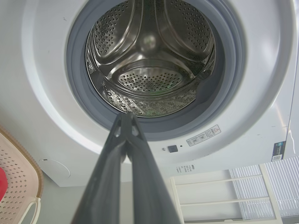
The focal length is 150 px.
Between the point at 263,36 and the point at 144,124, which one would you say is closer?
the point at 263,36

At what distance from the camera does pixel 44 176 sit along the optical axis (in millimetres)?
522

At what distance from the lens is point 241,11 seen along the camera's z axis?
24.9cm

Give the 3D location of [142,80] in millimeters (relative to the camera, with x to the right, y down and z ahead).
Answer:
(-35, -151, 738)

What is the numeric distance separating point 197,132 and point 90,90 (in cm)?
28.5

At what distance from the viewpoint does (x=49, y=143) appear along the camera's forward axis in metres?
0.407

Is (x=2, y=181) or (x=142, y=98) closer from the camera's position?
(x=2, y=181)

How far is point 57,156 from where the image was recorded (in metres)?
0.438

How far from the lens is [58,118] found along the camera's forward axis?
367 millimetres

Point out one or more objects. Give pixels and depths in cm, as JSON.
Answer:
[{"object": "basket", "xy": [21, 153], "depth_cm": 33.8}, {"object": "drum", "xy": [150, 59], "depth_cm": 67.6}]

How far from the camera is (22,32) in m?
0.245

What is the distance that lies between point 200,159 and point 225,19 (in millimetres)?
315

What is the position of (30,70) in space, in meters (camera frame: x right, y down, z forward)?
(-0.251, -0.088, 0.291)

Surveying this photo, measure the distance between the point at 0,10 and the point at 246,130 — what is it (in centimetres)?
53.5

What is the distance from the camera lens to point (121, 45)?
639mm

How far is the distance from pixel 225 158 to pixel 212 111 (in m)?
0.141

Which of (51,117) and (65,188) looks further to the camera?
(65,188)

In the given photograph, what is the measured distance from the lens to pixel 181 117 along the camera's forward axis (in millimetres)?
412
